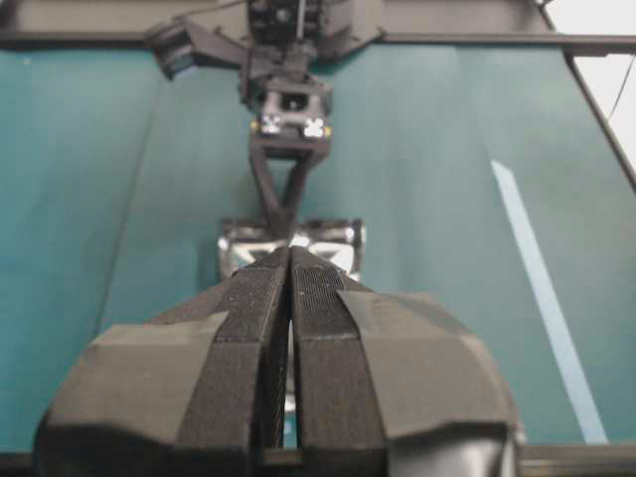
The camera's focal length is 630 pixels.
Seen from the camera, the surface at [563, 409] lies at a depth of 0.421 metres.
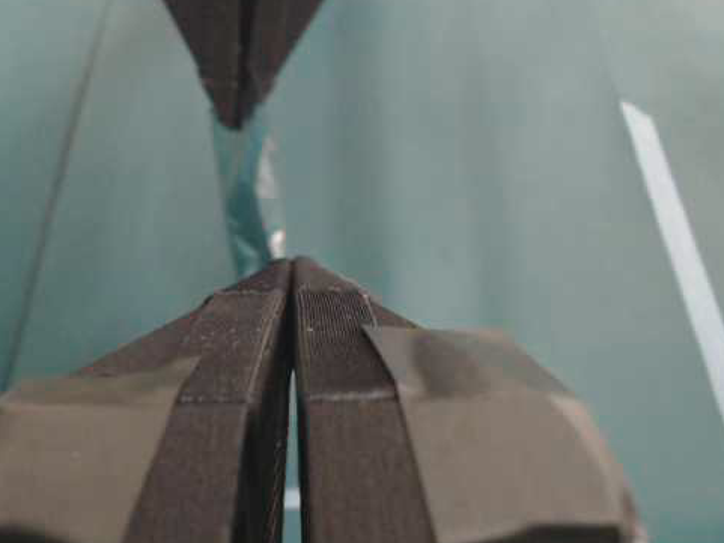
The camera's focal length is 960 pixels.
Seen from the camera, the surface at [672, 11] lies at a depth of 0.671 metres.
